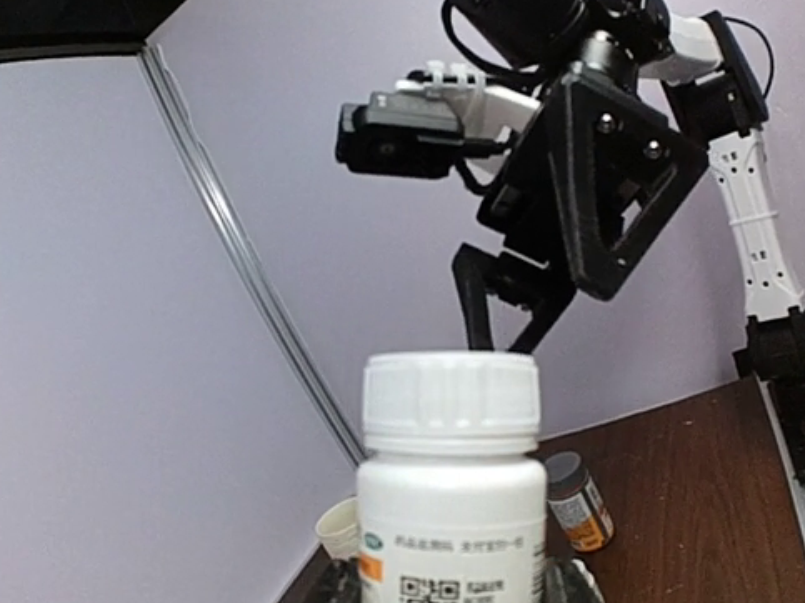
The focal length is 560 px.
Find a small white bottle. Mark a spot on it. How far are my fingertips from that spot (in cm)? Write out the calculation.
Where the fingertips would meet: pixel (449, 588), depth: about 9.3 cm
Small white bottle: pixel (452, 493), depth: about 7.6 cm
Ahead = object depth - fingertip depth = 7.6 - 9.3 = -1.7 cm
Right of the fingertips: about 0.0 cm
Down from the fingertips: about -2.5 cm
Distance = sqrt(ahead^2 + right^2 + down^2) = sqrt((-1.7)^2 + 0.0^2 + (-2.5)^2) = 3.0 cm
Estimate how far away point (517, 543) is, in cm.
7.8
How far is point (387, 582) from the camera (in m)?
0.08
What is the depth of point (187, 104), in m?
0.95
